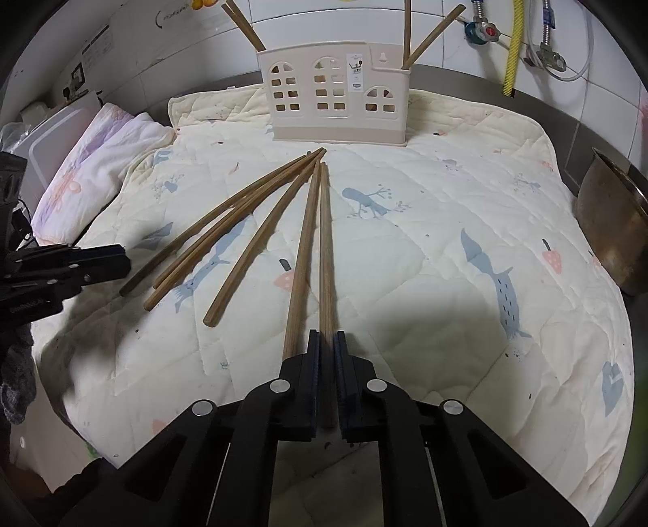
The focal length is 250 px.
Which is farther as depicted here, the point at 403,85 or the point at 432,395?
the point at 403,85

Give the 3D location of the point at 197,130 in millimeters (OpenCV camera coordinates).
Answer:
(-256, -295, 397)

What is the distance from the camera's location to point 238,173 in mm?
269

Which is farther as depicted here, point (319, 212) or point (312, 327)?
point (319, 212)

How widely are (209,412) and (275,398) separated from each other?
0.022 meters

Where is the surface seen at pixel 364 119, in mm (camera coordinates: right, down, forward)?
(52, -198, 269)

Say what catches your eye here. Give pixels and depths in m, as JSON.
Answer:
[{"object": "chopstick", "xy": [327, 284], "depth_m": 0.150}, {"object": "holder", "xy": [333, 101], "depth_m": 0.258}, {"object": "quilt", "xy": [425, 243], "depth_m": 0.169}]

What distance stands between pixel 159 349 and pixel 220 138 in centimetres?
38.2

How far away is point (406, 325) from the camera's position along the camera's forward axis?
0.430 ft

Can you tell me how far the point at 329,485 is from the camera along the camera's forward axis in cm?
8.1

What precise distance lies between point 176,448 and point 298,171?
0.257 m

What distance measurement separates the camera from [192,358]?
128 mm

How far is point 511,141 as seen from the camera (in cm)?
28.7

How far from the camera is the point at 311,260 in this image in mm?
168

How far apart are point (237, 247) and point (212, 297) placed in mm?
47

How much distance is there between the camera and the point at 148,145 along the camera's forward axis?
1.152 feet

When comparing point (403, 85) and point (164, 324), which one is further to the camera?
point (403, 85)

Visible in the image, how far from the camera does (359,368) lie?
0.091 meters
